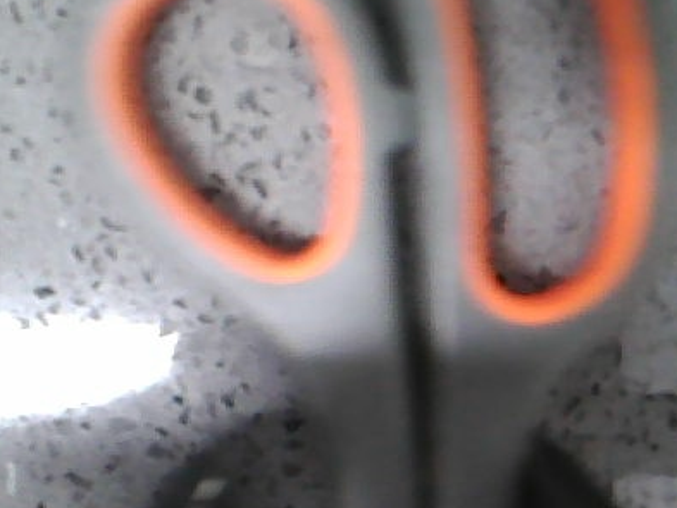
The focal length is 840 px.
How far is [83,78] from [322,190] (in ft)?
0.115

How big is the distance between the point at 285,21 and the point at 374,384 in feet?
0.168

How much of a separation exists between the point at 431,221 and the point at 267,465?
1.79 inches

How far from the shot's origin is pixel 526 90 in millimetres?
118

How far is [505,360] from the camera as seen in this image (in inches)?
4.43

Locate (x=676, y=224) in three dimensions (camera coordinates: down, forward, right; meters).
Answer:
(-0.004, 0.124, 0.050)

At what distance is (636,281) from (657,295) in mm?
16

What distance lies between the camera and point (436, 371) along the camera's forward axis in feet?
0.373

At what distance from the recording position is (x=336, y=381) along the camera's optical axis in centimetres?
11.5

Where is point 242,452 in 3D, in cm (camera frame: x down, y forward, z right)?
(3.0, 12.7, -1.5)

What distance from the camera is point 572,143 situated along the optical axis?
0.119 meters

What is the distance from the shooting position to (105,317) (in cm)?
12.5

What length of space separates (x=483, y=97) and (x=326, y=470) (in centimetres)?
6.0

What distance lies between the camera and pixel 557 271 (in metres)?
0.120

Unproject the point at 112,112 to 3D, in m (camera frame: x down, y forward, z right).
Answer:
(-0.018, 0.111, -0.029)

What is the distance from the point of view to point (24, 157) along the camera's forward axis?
0.404ft

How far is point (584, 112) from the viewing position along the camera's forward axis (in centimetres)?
11.8

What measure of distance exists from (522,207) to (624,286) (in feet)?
0.060
